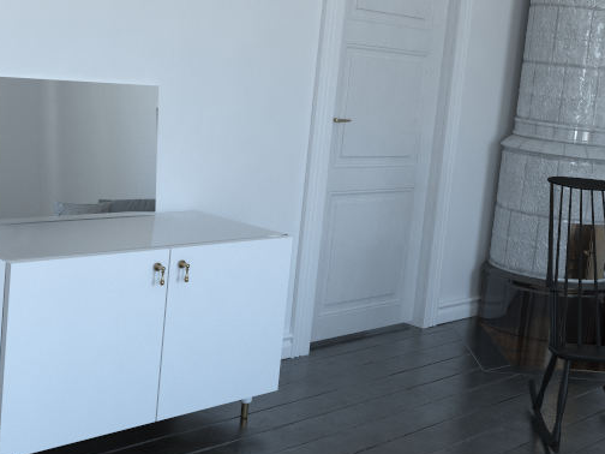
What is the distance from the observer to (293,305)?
4.99 m

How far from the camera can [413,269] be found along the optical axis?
575cm

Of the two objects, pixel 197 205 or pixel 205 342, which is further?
pixel 197 205

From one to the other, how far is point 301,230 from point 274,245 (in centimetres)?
93

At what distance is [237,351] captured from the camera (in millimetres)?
3958

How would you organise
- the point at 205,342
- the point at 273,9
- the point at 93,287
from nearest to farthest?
1. the point at 93,287
2. the point at 205,342
3. the point at 273,9

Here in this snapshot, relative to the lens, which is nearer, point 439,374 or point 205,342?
point 205,342

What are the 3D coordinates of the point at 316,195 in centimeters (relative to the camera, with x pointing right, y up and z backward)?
(7, 15, -493)

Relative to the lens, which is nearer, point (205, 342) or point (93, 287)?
point (93, 287)

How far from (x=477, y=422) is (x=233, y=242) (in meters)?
1.33

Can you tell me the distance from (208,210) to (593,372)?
2.14 m

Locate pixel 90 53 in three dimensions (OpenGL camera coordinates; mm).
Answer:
(-770, 635, -3914)

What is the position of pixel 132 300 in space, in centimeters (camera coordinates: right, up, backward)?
(-56, -24, -355)

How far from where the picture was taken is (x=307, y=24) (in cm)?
471

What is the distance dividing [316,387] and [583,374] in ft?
4.75

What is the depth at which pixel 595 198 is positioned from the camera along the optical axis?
5.65m

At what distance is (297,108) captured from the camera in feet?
15.6

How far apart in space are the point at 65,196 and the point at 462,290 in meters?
2.83

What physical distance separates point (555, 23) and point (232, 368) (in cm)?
282

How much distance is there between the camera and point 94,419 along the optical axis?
11.6 feet

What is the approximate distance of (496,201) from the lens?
6.14 meters

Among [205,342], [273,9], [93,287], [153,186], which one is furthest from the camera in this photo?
[273,9]

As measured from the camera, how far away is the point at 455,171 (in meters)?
5.78
